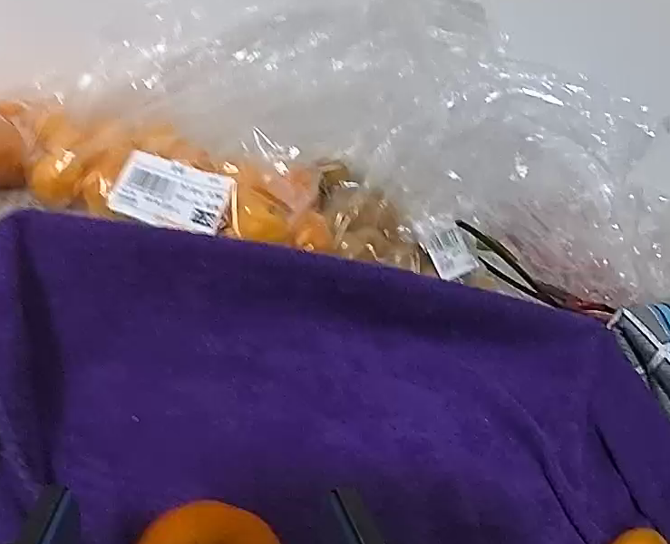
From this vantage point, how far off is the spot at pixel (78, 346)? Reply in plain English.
Estimated at 7.3 inches.
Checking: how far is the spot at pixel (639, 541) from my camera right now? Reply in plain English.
About 7.1 inches.
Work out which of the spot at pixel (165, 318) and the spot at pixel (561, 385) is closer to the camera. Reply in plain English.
The spot at pixel (165, 318), I think.
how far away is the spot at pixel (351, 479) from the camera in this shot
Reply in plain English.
It's roughly 7.4 inches from the lens.
